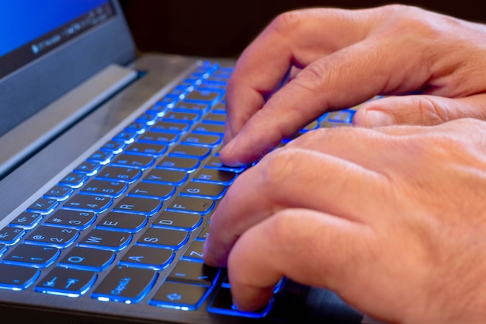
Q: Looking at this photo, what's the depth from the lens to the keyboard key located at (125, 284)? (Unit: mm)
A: ~230 millimeters
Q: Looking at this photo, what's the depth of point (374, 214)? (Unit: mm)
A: ~210 millimeters
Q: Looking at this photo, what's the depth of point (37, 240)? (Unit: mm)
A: ~249 millimeters
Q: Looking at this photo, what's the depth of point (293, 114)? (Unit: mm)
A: ~284 millimeters
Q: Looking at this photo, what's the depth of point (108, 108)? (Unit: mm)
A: ~339 millimeters
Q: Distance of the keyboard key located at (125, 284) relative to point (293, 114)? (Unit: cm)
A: ~8.2 centimeters
